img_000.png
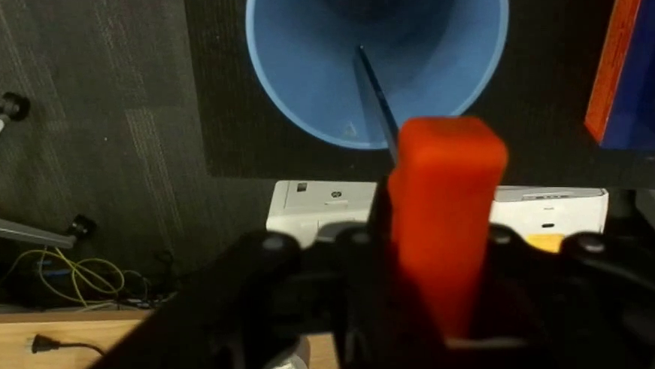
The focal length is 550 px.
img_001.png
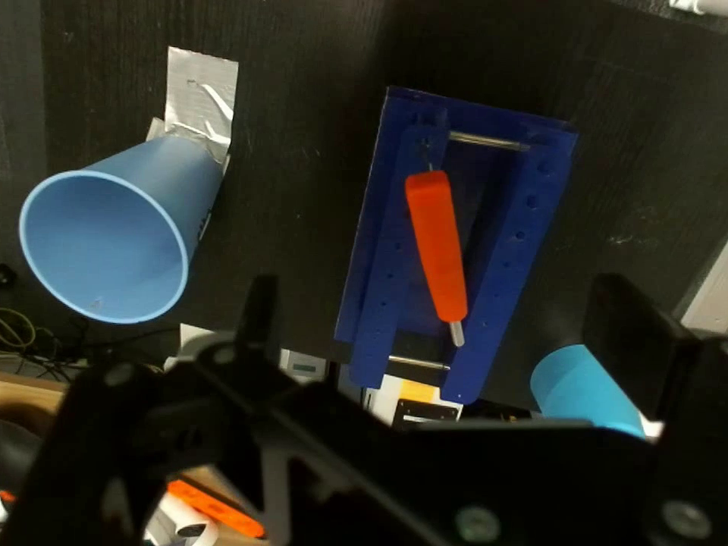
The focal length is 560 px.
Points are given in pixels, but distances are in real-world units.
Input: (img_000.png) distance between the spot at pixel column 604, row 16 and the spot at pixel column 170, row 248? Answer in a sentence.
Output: The 3D distance between the spot at pixel column 604, row 16 and the spot at pixel column 170, row 248 comes to 1.28 metres.
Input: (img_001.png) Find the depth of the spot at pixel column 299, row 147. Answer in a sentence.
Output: The depth of the spot at pixel column 299, row 147 is 0.40 metres.
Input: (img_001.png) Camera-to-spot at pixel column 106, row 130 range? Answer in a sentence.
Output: The camera depth at the spot at pixel column 106, row 130 is 0.40 metres.
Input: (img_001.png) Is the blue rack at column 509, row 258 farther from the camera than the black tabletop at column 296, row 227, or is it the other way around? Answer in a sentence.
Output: Comparing how far the blue rack at column 509, row 258 and the black tabletop at column 296, row 227 are from the camera, the farther is the black tabletop.
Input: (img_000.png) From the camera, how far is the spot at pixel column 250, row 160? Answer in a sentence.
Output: The range from the camera to the spot at pixel column 250, row 160 is 0.37 metres.
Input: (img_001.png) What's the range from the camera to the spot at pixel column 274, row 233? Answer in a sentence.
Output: The camera is separated from the spot at pixel column 274, row 233 by 0.43 metres.
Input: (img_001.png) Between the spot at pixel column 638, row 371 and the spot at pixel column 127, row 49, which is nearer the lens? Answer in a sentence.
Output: Of the spot at pixel column 127, row 49 and the spot at pixel column 638, row 371, nearest the camera position is the spot at pixel column 638, row 371.
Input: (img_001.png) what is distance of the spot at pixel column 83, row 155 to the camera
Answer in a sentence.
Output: From the lens, the spot at pixel column 83, row 155 is about 0.41 metres away.
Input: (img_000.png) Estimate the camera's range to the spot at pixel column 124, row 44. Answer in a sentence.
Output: The camera depth at the spot at pixel column 124, row 44 is 1.21 metres.
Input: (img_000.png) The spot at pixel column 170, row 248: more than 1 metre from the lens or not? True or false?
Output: true
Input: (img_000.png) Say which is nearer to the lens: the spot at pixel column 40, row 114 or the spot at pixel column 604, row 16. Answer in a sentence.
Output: Of the spot at pixel column 40, row 114 and the spot at pixel column 604, row 16, the shallower in depth is the spot at pixel column 604, row 16.
